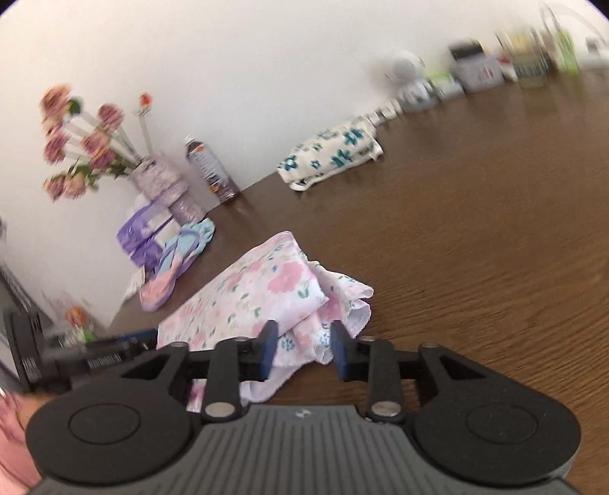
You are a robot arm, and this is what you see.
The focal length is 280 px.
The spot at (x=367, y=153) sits 16 inches from the camera.
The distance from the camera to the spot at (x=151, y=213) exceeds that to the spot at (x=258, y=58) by 3 inches.
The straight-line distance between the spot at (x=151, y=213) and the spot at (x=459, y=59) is 31 inches.
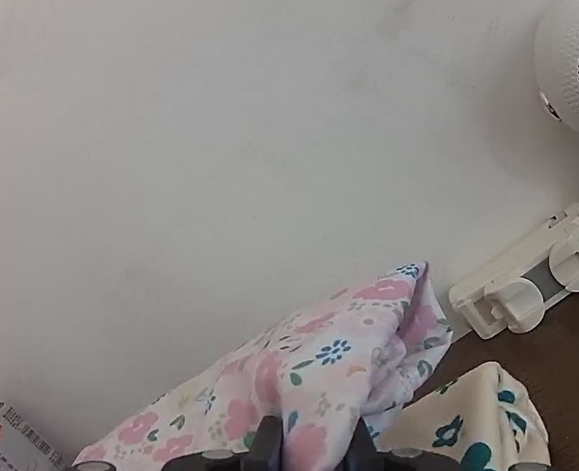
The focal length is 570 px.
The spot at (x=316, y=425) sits 5 inches from the camera.
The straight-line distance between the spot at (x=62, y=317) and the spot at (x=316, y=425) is 14 inches.
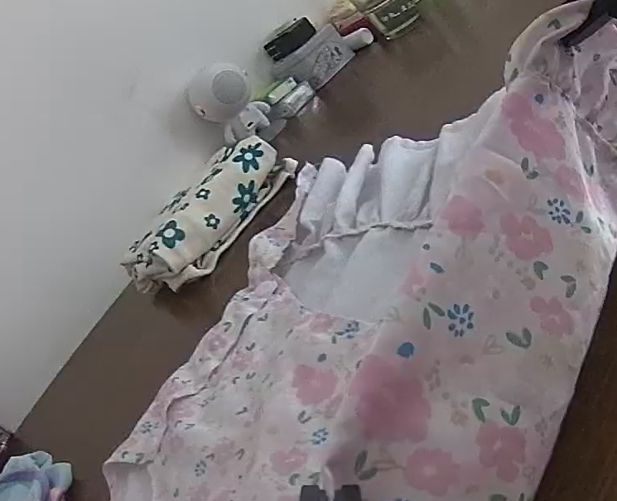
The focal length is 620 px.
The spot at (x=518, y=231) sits 8 inches from the camera.
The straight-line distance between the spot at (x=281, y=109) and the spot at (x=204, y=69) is 5 inches.
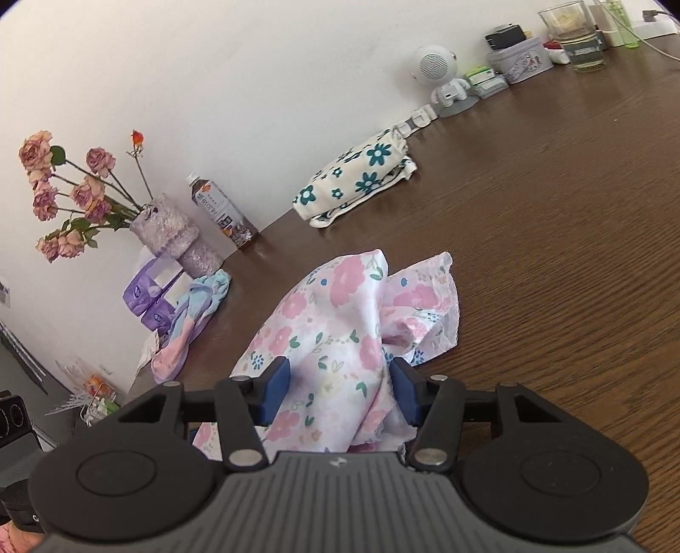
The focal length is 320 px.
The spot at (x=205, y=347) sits 17 inches from the camera.
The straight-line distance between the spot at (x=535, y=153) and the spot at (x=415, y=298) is 8 inches.
